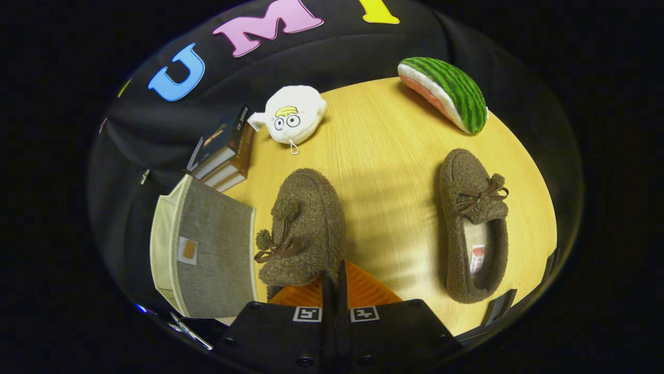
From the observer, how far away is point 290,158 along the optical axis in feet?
1.262

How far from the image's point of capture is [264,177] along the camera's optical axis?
386 mm

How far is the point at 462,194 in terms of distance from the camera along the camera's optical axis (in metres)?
0.161

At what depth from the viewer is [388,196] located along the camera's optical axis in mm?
269

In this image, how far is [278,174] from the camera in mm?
375

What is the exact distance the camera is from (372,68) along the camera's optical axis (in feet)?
1.671

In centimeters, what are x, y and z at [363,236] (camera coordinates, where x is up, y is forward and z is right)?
(-7.6, 25.4, 4.2)

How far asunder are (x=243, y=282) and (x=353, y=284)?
25.5 centimetres

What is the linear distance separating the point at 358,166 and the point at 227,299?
0.363 metres

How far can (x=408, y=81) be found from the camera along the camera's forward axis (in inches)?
12.06

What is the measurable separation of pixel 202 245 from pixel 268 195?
0.652 ft

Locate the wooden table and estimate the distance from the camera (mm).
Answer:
(389, 171), 287 mm

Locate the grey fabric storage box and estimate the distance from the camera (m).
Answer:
(212, 249), 0.202 m

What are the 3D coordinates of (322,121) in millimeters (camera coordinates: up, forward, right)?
(217, 412, -35)

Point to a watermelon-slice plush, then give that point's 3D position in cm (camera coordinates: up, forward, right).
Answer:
(446, 93), at (21.8, 21.6, 21.0)

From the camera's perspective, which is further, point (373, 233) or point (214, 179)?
point (214, 179)

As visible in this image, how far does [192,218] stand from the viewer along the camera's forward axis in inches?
7.17

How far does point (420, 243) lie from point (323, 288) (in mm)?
183

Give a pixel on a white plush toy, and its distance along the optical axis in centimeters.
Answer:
[290, 117], 32.7 centimeters

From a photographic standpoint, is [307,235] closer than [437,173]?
Yes

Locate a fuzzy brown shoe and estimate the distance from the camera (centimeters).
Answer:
(306, 223), 13.4 centimeters
